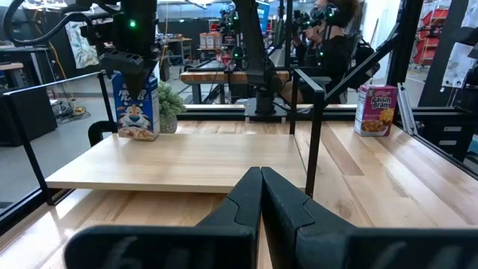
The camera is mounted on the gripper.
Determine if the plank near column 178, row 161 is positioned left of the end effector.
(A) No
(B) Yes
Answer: (B)
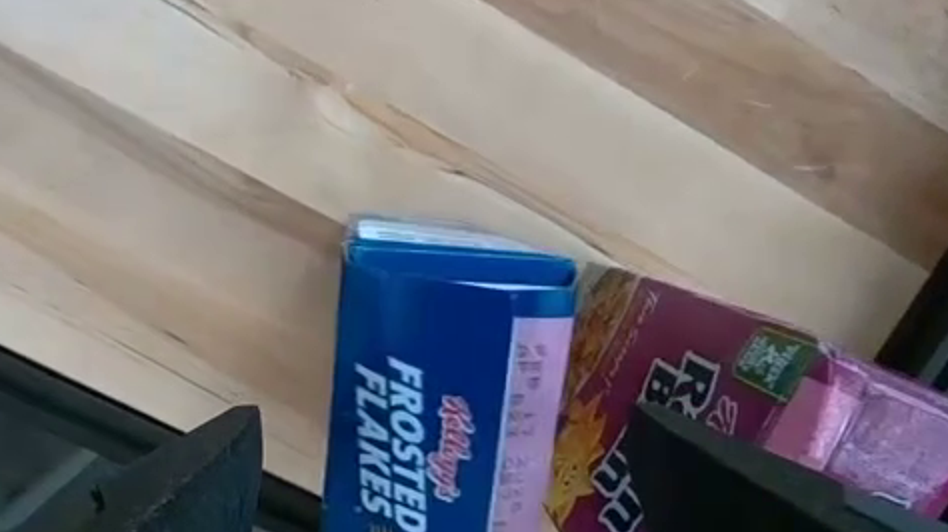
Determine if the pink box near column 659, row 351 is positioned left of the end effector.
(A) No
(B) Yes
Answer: (A)
